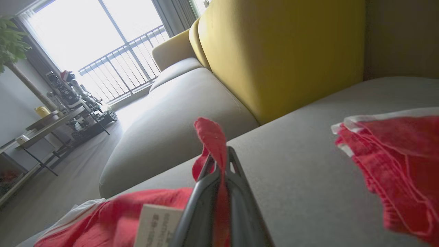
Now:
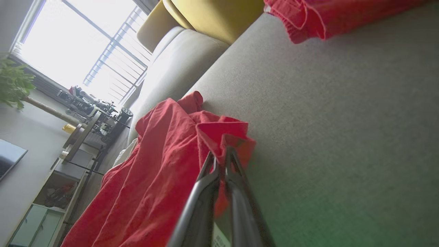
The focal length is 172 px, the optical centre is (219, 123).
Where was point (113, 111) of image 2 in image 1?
[98, 110]
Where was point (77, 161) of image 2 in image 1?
[34, 151]
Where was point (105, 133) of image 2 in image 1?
[79, 128]
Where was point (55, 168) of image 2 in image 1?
[5, 150]
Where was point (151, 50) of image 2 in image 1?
[161, 69]
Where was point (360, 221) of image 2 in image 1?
out of view
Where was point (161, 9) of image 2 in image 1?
[184, 38]
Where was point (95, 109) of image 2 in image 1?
[80, 102]
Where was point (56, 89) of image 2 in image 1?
[48, 67]
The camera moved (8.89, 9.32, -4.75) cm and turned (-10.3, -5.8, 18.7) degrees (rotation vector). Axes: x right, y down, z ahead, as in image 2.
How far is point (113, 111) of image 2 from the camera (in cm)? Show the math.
In image 1: (98, 110)
Lens distortion: small
Without the rotation = (98, 110) rotated by (10.3, 5.8, -18.7) degrees = (118, 116)
Shift in x = 118 - 113 = 5 px, too small to triangulate
Depth by eye: about 253.7 cm
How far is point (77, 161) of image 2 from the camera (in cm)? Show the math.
In image 1: (34, 151)
Lens distortion: too large to triangulate
Depth by eye: about 222.4 cm
